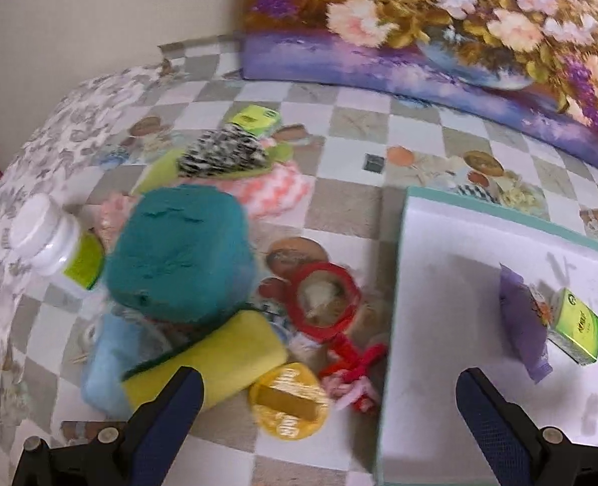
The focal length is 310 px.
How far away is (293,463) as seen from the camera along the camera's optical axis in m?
0.171

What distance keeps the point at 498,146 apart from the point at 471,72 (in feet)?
0.354

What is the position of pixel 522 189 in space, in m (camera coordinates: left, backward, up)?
(-0.254, -0.283, 0.072)

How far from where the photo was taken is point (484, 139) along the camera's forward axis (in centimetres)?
32.5

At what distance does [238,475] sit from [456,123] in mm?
438

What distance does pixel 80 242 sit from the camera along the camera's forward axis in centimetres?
20.8

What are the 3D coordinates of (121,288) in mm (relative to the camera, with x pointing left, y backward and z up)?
(102, -153, -22)

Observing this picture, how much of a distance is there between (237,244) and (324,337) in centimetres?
8.7

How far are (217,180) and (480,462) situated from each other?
29.6 cm

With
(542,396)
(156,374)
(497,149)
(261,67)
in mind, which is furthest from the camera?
(261,67)

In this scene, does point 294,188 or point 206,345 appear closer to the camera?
point 206,345

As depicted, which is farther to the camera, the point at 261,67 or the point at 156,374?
the point at 261,67

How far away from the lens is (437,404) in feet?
0.598

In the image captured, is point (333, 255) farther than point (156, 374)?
Yes

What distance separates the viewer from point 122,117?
0.391m

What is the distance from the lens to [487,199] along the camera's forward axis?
276 mm

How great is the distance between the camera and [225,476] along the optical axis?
16.6cm

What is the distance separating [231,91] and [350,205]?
25.8 centimetres

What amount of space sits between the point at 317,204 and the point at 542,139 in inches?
14.31

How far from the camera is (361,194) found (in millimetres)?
282

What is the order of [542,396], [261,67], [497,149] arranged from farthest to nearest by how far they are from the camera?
[261,67] → [497,149] → [542,396]

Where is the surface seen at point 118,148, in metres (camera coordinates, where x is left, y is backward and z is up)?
(0.244, -0.351, 0.134)

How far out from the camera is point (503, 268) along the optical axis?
0.197m
